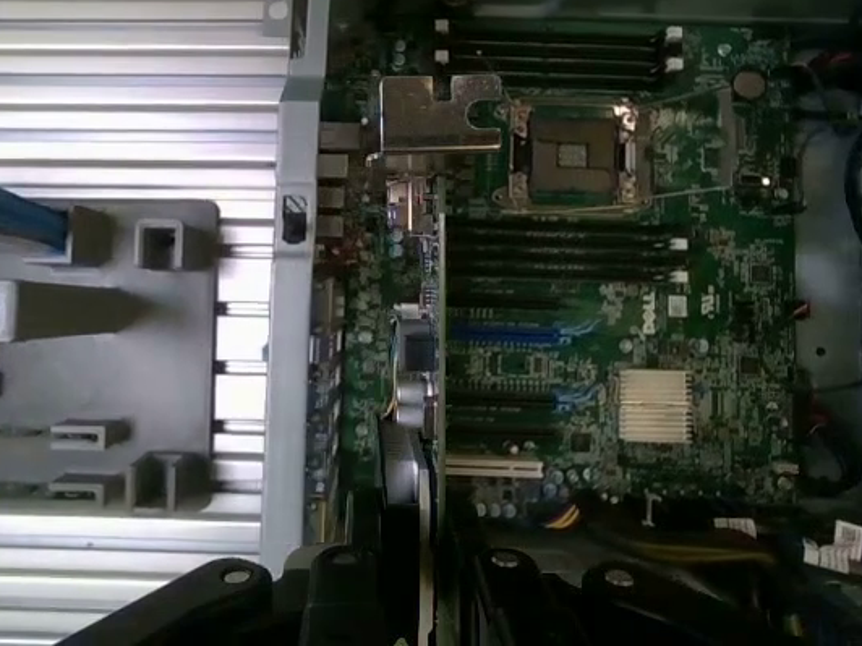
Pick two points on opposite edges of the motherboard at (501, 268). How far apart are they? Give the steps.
Actual size ≈ 29.1 cm
Edge pixels: (338, 274), (793, 259)
Apparent size = √((793 − 338)² + (274 − 259)²) = 455 px
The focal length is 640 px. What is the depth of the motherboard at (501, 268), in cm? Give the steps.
Distance from the camera = focal length × actual size / apparent size = 640 × 29.1 / 455 = 40.9 cm
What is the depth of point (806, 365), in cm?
41.0
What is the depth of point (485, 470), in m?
0.386
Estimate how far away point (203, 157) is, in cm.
44.1
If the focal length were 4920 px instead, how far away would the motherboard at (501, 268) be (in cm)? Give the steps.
Distance from the camera = focal length × actual size / apparent size = 4920 × 29.1 / 455 = 314.7 cm
